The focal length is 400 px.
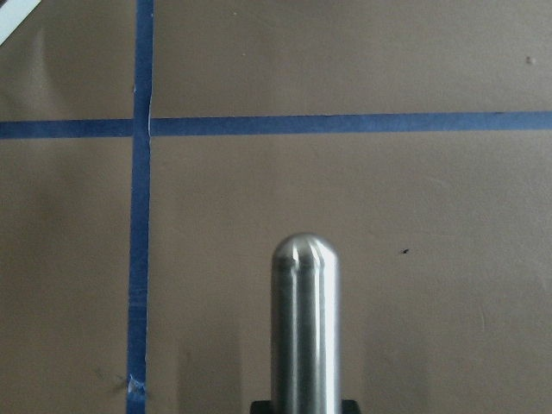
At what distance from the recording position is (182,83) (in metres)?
0.187

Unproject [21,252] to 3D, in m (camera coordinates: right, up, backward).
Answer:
(-0.119, -0.020, -0.186)

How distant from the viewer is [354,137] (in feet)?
0.586

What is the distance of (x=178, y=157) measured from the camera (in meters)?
0.184

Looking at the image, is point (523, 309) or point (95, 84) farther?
point (95, 84)

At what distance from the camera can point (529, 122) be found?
0.571ft

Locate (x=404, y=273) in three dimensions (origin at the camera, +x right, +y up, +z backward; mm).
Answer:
(55, -28, -173)

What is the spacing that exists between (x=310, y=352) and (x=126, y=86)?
0.481ft

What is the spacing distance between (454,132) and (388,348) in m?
0.098

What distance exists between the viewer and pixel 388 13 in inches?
7.13

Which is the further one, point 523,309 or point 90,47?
point 90,47

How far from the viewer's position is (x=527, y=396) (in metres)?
0.166

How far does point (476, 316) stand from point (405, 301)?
0.030 metres

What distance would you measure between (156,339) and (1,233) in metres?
0.090

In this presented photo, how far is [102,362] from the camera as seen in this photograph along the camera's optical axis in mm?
180

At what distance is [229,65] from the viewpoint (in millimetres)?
185

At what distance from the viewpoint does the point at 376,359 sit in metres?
0.170

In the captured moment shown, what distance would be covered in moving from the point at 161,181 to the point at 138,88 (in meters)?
0.046

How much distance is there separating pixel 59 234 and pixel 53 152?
3.9 centimetres

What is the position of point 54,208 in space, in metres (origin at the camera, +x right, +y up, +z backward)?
(-0.103, 0.000, -0.187)

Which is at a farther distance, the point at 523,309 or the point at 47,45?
the point at 47,45
